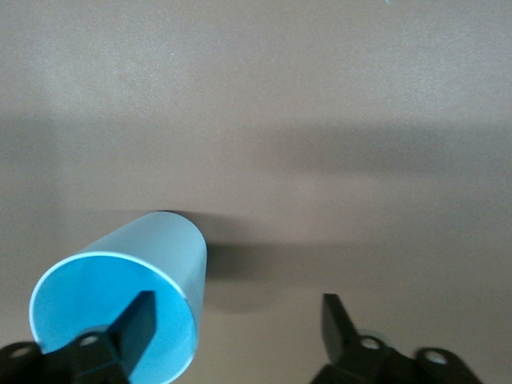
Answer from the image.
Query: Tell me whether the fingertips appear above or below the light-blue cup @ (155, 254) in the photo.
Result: below
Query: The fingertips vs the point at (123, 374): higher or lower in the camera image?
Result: higher
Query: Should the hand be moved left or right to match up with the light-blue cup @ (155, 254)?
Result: left
